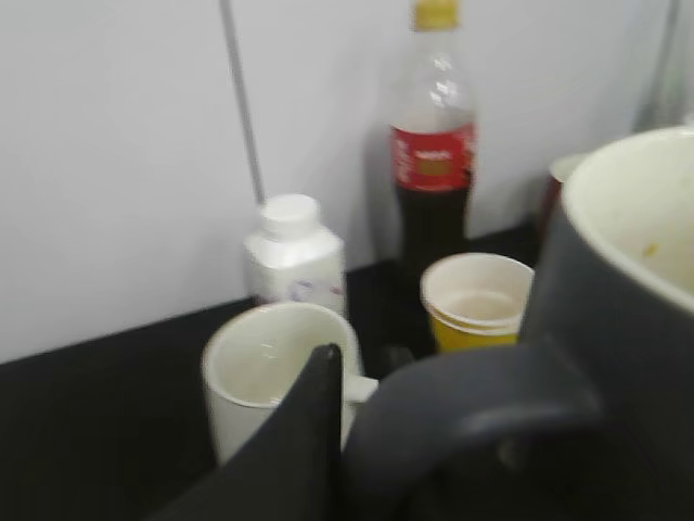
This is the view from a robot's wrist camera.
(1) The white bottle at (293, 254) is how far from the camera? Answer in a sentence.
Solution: Seen from the camera, the white bottle at (293, 254) lies at a depth of 0.42m.
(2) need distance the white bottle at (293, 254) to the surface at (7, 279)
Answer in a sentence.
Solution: The actual distance between the white bottle at (293, 254) and the surface at (7, 279) is close to 0.24m.
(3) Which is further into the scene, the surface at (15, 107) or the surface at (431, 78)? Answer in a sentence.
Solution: Out of the surface at (15, 107) and the surface at (431, 78), the one further from the camera is the surface at (431, 78).
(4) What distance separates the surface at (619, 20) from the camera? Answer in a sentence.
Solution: Looking through the camera, the surface at (619, 20) is about 0.53m away.
